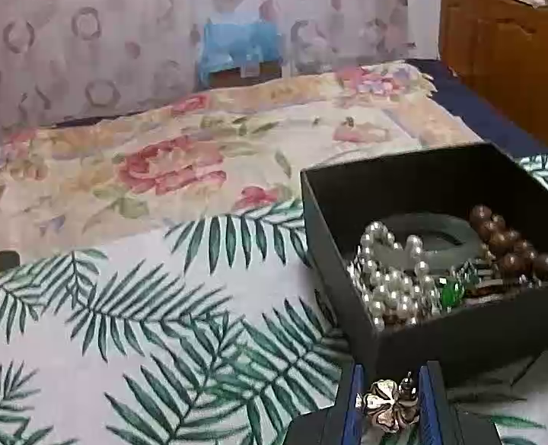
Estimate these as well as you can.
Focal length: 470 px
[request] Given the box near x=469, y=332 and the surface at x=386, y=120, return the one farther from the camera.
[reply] That's the surface at x=386, y=120.
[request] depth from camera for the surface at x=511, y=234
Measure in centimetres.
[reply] It's roughly 25.3 centimetres from the lens.
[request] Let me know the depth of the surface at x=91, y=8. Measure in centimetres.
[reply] The depth is 172.6 centimetres.
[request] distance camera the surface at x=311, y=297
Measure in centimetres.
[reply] Roughly 26.5 centimetres from the viewpoint.
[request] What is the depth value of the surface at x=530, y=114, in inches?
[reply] Approximately 63.0 inches.
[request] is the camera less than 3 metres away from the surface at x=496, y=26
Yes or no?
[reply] yes
